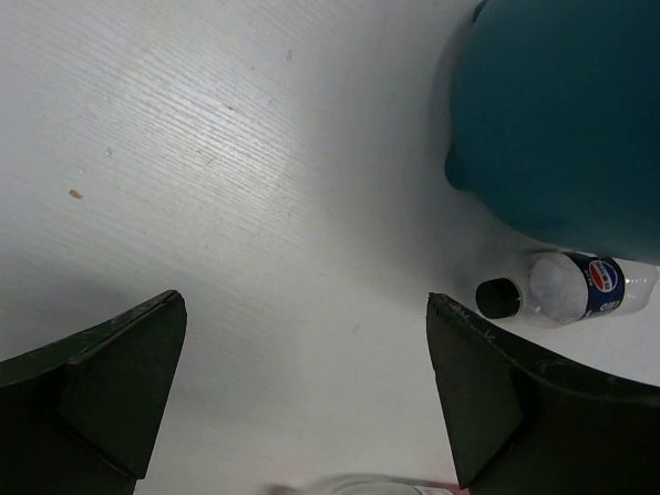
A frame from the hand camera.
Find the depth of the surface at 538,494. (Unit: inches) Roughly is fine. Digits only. 3
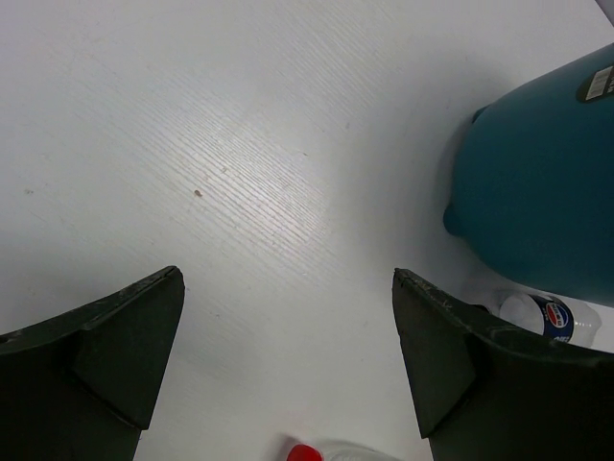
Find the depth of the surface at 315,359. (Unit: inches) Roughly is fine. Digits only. 14
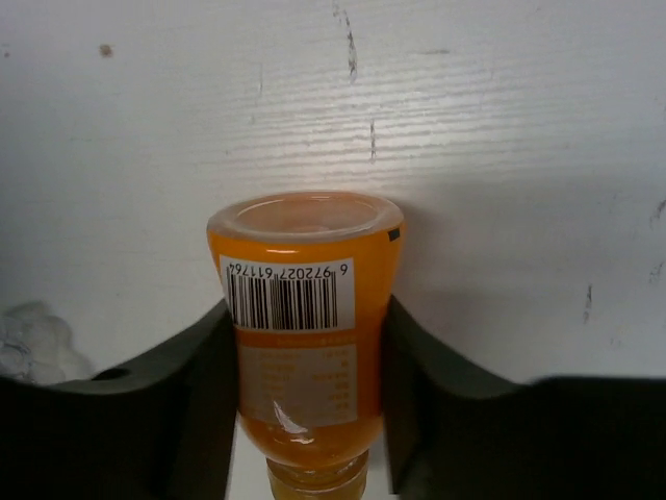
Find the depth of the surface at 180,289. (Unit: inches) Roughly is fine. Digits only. 8
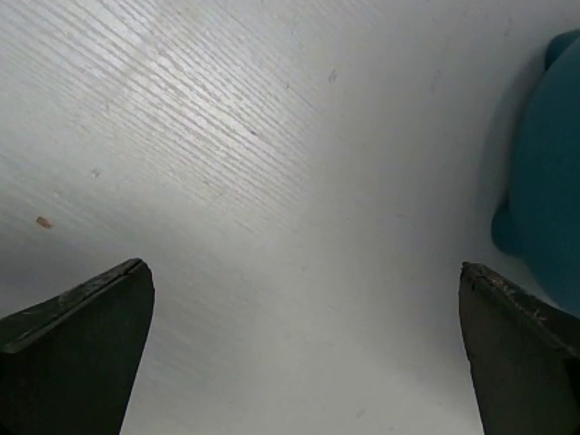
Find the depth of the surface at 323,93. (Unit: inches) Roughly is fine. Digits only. 11
